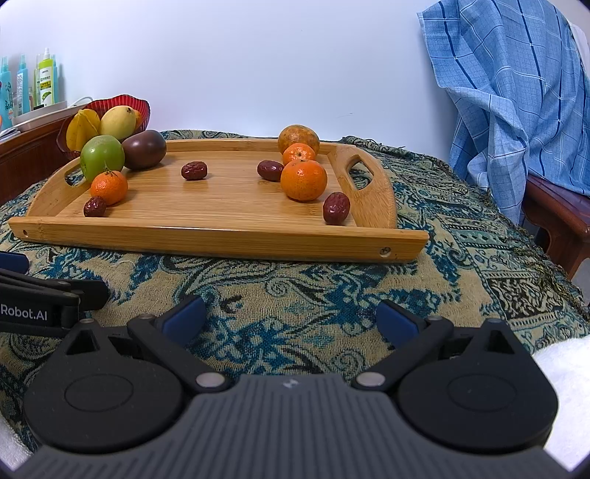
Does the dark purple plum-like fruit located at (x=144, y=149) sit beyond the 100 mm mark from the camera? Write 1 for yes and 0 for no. 1
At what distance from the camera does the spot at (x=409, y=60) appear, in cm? 54.2 cm
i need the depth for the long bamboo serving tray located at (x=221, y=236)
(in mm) 171 mm
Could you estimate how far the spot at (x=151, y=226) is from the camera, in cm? 16.8 cm
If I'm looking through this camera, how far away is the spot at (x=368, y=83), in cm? 58.3 cm
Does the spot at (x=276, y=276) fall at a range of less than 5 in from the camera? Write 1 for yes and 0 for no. 0
